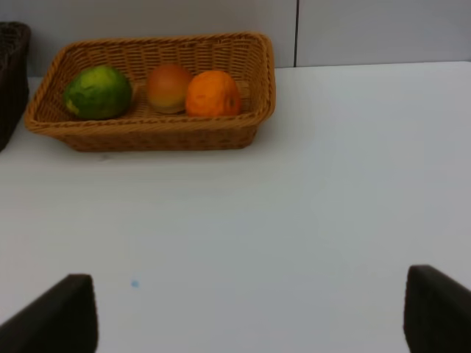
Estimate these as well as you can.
I need the length of the tan basket. -> 30.1 centimeters
In this picture, how far from the camera is the tan basket? -> 54.2 centimeters
